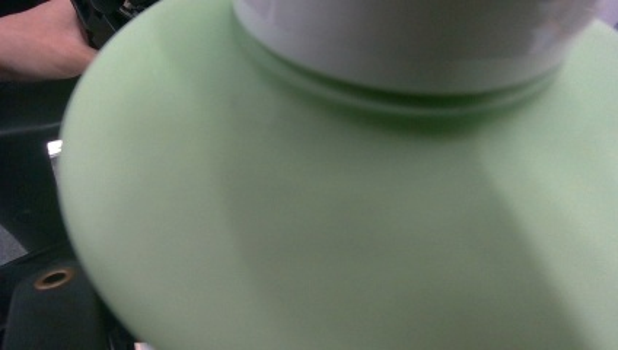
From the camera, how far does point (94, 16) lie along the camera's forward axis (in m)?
0.26

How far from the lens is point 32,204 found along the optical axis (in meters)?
0.39

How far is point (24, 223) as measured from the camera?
0.40m

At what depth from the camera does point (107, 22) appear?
0.842 feet

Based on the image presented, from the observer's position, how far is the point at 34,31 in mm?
281

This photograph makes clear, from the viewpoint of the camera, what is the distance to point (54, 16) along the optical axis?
0.28 metres

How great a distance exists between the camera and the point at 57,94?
335 mm

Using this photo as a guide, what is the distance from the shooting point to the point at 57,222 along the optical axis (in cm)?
41.8
